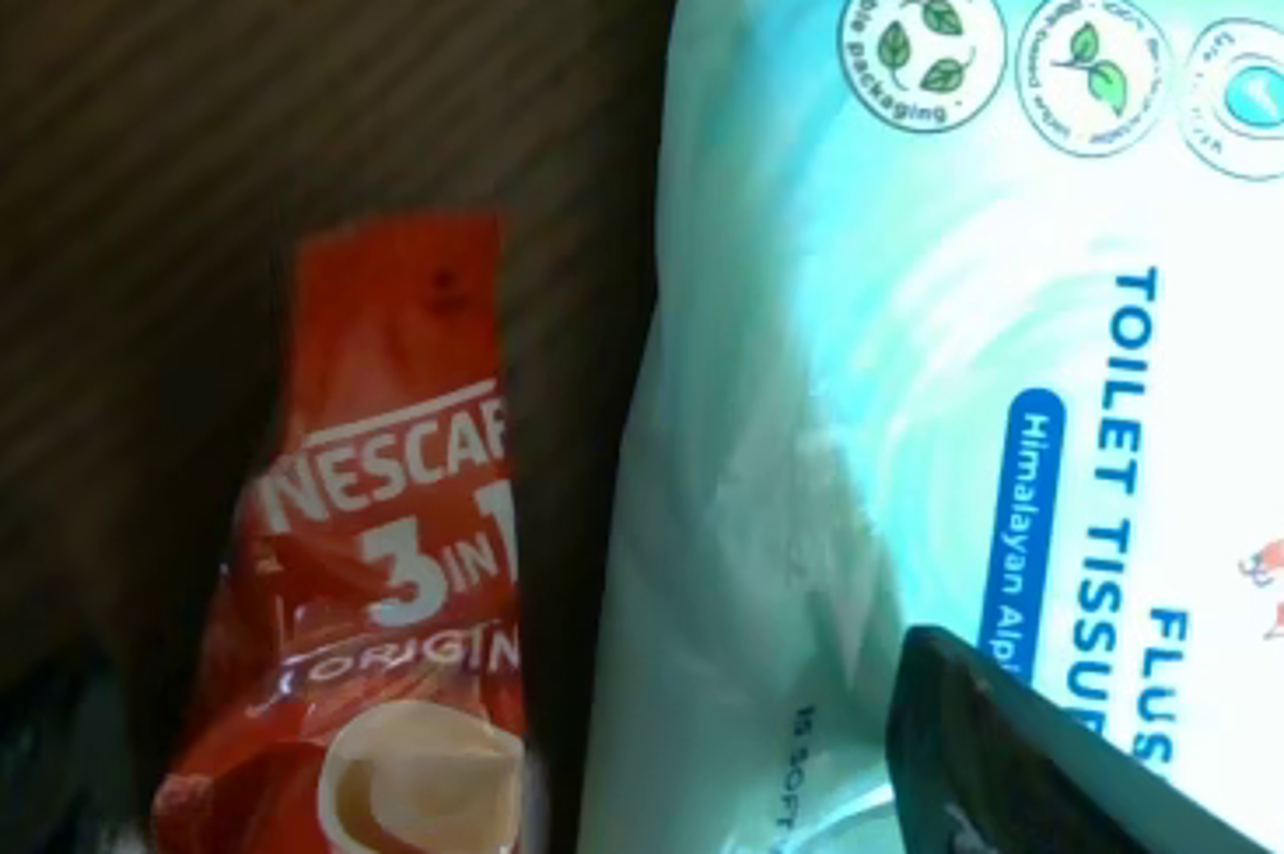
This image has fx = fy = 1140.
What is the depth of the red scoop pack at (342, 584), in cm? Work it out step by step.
True size ≈ 2.0 cm
Edge pixels: (222, 584), (516, 584)
Size in the image = 516 − 222 = 294 px
Depth = focal length × true size ÷ size in the image = 1140 × 2.0 ÷ 294 = 7.8 cm
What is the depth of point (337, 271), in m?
0.080
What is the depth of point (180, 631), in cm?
9.9
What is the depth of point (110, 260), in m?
0.097
